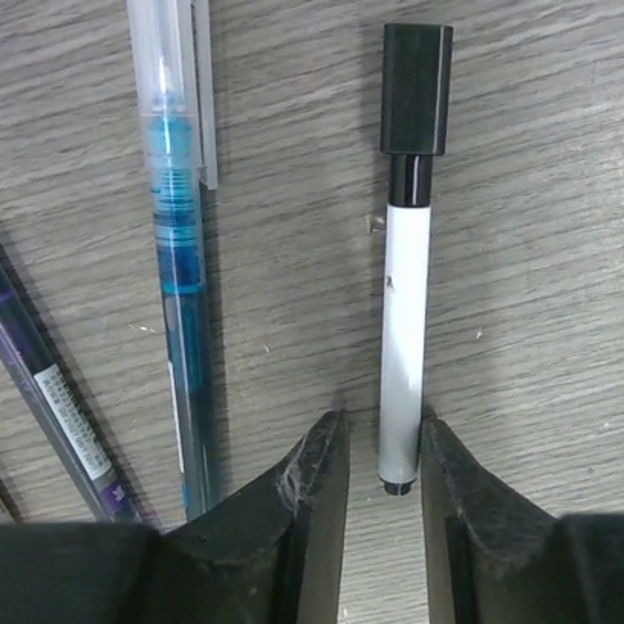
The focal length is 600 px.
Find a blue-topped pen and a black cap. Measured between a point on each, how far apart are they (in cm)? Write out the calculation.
Blue-topped pen: pixel (181, 159), depth: about 11.9 cm
Black cap: pixel (415, 49), depth: about 10.9 cm
Difference across the image: about 4.9 cm
Depth difference = 11.9 - 10.9 = 1.0 cm
Distance = sqrt(difference across the image^2 + depth difference^2) = sqrt(4.9^2 + 1.0^2) = 5.0 cm
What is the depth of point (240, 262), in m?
0.135
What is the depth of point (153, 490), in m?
0.158
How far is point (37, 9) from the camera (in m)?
0.116
